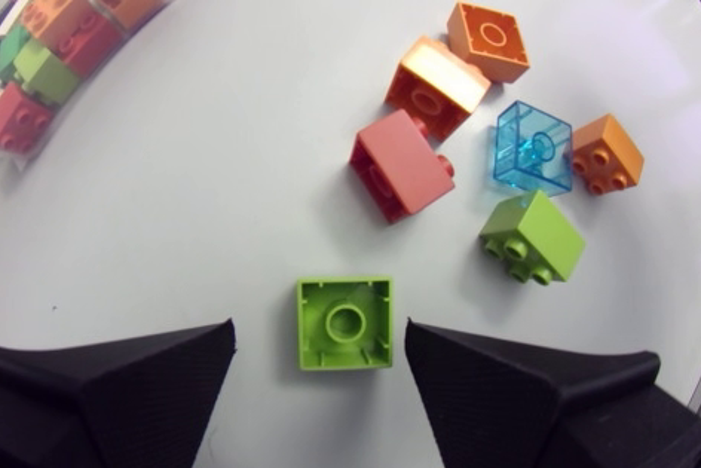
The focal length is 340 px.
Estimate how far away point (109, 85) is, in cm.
13.7
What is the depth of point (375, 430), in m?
0.128
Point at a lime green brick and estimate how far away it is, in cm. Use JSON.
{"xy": [343, 323], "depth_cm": 11.9}
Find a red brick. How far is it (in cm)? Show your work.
Pixel: (400, 164)
Edges: (373, 123), (427, 206)
Span in pixels = sqrt((427 - 373)^2 + (206 - 123)^2) = 99 px
Real span ≈ 3.1 cm
Depth = focal length * real span / span in pixels = 340 * 3.1 / 99 = 10.6 cm
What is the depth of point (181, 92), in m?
0.136
